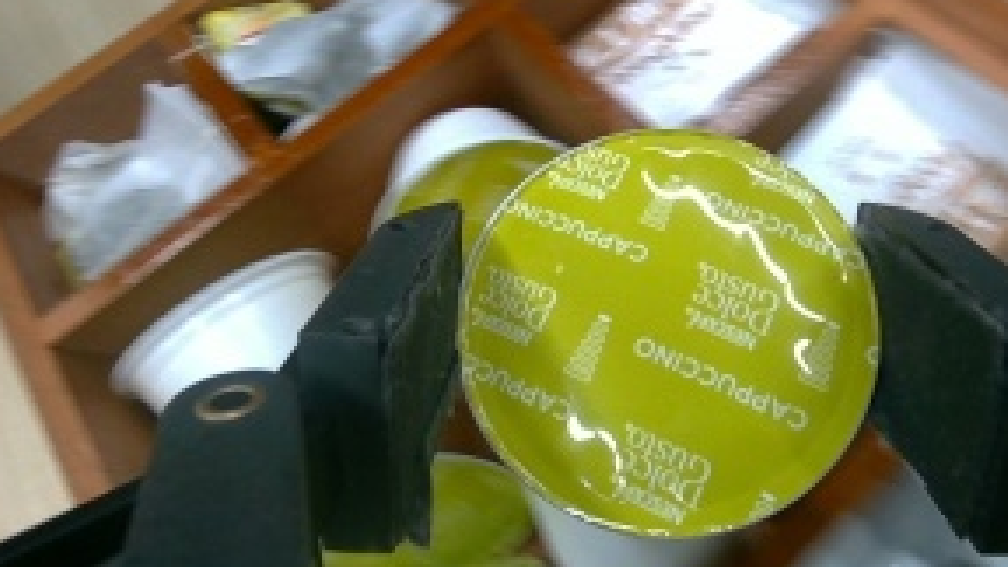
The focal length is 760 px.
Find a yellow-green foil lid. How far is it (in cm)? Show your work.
Location: (670, 330)
Opposite edges: (460, 332), (876, 332)
Apparent span = 876 - 460 = 416 px
True span ≈ 4.7 cm
Distance = focal length × true span / apparent span = 760 × 4.7 / 416 = 8.6 cm
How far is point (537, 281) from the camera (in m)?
0.088
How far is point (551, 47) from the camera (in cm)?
17.4
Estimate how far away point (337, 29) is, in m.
0.188
